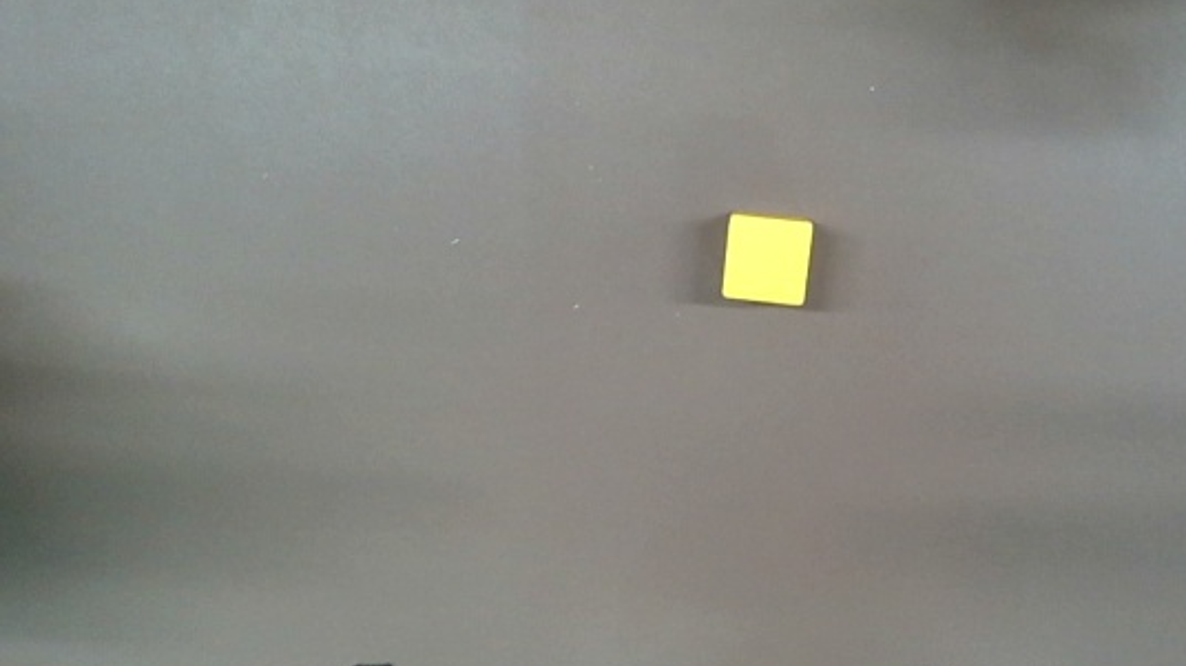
The block at (768,246) less wide than 99 mm?
(A) Yes
(B) No
Answer:
(A) Yes
